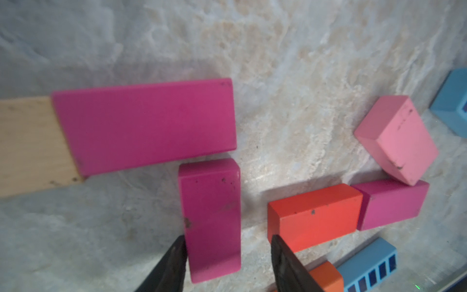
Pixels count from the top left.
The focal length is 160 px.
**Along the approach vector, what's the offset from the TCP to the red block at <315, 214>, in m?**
0.009 m

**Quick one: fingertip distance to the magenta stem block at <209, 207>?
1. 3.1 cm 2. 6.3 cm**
1

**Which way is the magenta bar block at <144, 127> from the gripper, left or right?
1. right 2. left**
2

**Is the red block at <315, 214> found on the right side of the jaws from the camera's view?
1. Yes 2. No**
1

